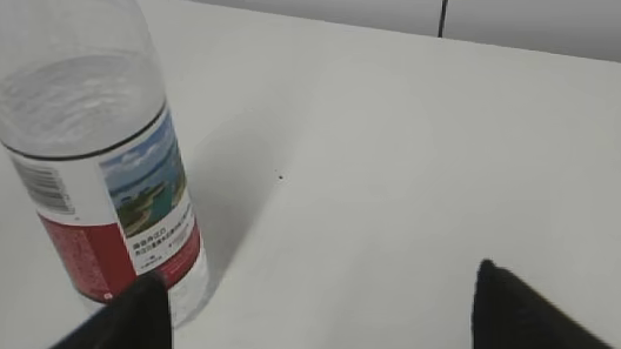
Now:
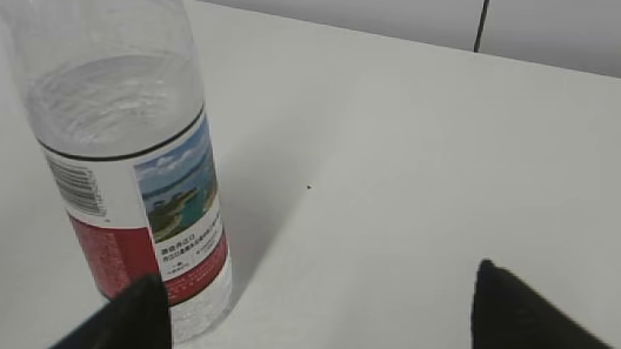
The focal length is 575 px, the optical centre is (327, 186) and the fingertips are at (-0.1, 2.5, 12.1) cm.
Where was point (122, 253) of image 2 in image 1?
[95, 249]
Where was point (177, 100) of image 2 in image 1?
[139, 97]
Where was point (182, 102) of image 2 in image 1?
[144, 99]
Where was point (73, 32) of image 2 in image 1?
[30, 35]
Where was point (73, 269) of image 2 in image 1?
[48, 269]
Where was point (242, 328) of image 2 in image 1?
[223, 318]
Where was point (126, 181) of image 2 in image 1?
[92, 179]
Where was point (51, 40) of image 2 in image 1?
[8, 44]
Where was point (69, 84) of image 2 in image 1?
[30, 86]
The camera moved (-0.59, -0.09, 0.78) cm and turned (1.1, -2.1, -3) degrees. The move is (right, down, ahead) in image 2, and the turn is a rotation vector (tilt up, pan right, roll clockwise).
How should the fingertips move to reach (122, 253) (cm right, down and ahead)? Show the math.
Match in image 1: (95, 249)
Lens distortion: small
With the camera's turn undone = (95, 249) rotated by (-1.1, 2.1, 3) degrees = (115, 248)
Disparity in x = 115 - 122 = -7 px, too small to triangulate
Depth: about 24.1 cm
Right of the camera = (x - centre x) * depth / focal length = (122 - 327) * 24.1 / 575 = -8.6 cm
Down from the camera = (y - centre y) * depth / focal length = (253 - 186) * 24.1 / 575 = 2.8 cm
Offset = (right, down, depth) - fingertips = (-8.6, 2.8, 24.1) - (-0.1, 2.5, 12.1) = (-8.5, 0.3, 12.0) cm
Between the fingers? no
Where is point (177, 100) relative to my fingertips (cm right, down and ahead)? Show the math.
Match in image 1: (139, 97)
Lens distortion: small
With the camera's turn undone = (139, 97) rotated by (-1.1, 2.1, 3) degrees = (167, 100)
Disparity in x = 167 - 177 = -10 px
Pixels from centre = 167 - 327 = -160 px
Depth = (focal length * move right - pixels from centre * move ahead) / disparity = (575 * (-0.59) - (-160) * 0.78) / (-10) = (-339.25 - (-124.8)) / (-10) = -214.45 / (-10) = 21.4 cm
Right of the camera = (x - centre x) * depth / focal length = (177 - 327) * 21.4 / 575 = -5.6 cm
Down from the camera = (y - centre y) * depth / focal length = (100 - 186) * 21.4 / 575 = -3.2 cm
Offset = (right, down, depth) - fingertips = (-5.6, -3.2, 21.4) - (-0.1, 2.5, 12.1) = (-5.5, -5.7, 9.3) cm
Between the fingers? no
